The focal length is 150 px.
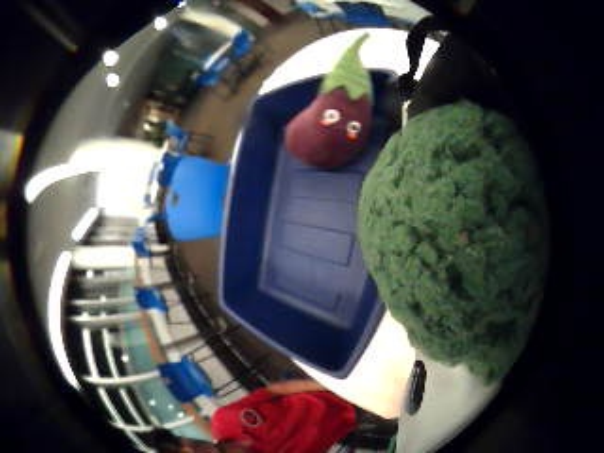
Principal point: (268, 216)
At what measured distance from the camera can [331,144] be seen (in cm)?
16.7
